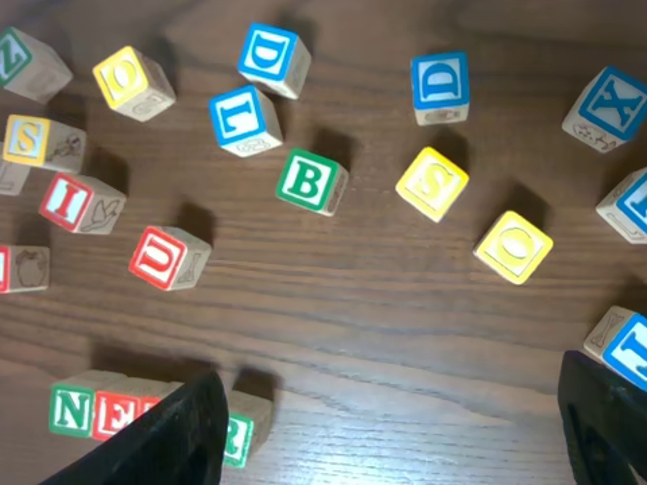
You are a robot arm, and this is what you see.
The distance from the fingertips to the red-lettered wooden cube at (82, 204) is 0.257 metres.
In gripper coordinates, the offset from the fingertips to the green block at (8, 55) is 0.239 metres left, 0.064 metres up and 0.228 metres forward.
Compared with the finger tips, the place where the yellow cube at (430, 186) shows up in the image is higher.
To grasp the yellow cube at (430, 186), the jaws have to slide right.
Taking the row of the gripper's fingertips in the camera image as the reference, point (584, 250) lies above it.
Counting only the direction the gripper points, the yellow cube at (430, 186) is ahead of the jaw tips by 0.156 metres.
